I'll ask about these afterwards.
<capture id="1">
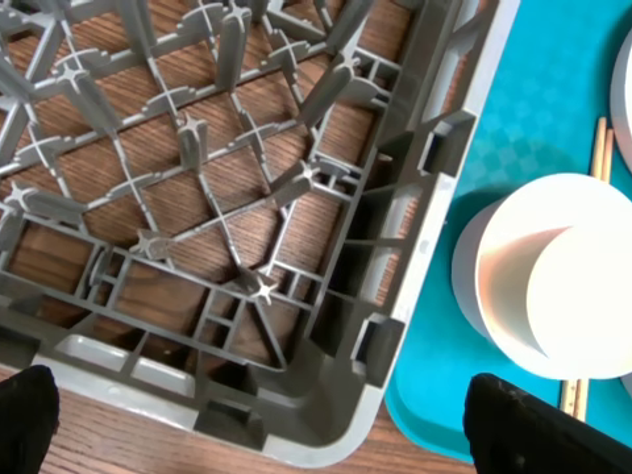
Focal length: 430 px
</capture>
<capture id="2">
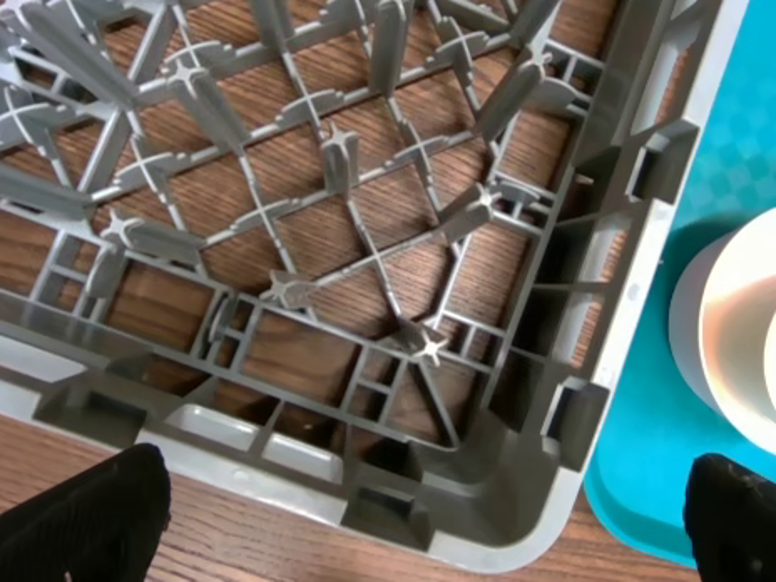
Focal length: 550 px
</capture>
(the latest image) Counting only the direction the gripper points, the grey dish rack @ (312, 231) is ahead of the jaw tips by 177mm.
